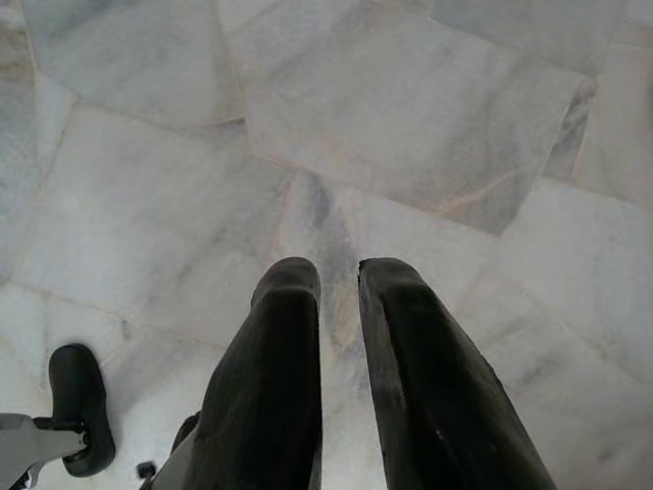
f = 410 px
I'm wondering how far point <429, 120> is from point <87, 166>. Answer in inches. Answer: Straight-line distance, point <87, 166> to point <429, 120>: 22.0 inches.
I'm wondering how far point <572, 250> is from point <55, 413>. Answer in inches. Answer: Straight-line distance, point <55, 413> to point <572, 250>: 33.3 inches.
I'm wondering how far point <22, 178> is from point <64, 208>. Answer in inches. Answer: Straight-line distance, point <64, 208> to point <22, 178>: 3.2 inches.
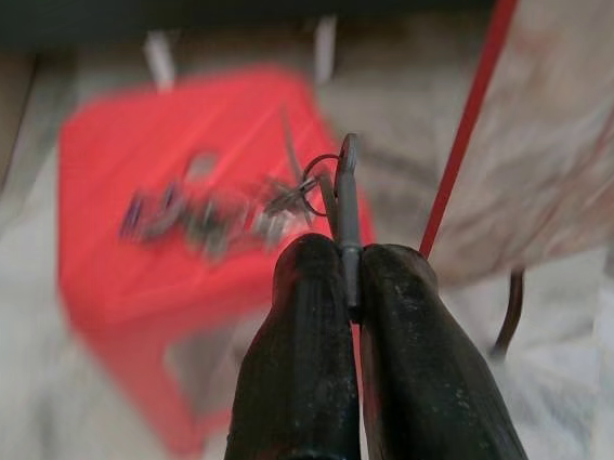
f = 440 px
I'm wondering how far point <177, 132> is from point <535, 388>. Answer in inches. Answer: Straight-line distance, point <535, 388> to point <177, 132>: 27.7 inches.
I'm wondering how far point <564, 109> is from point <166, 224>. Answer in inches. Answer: Straight-line distance, point <166, 224> to point <564, 109>: 13.6 inches.
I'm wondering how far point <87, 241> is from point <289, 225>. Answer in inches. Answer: Straight-line distance, point <289, 225> to point <87, 241>: 6.9 inches.
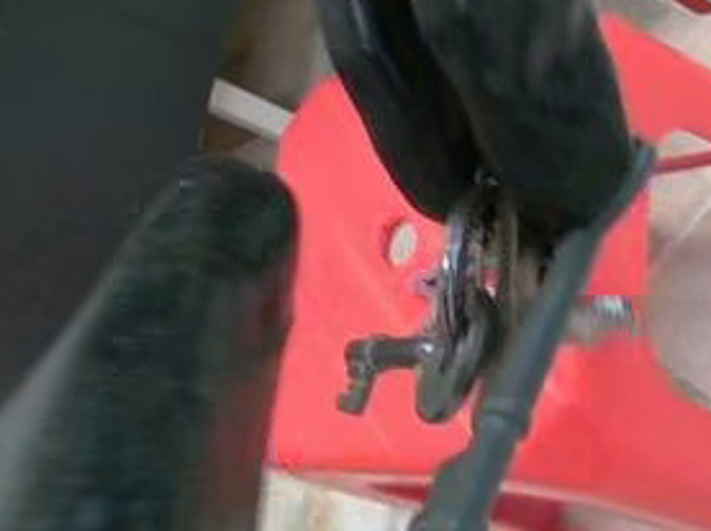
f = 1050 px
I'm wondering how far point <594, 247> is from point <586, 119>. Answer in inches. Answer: Straight-line distance, point <586, 119> to point <594, 247>: 0.6 inches.
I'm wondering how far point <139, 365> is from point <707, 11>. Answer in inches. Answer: Straight-line distance, point <707, 11> to point <139, 365>: 28.9 inches.
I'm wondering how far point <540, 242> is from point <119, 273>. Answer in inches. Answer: Straight-line distance, point <119, 273> to point <540, 242>: 2.4 inches.
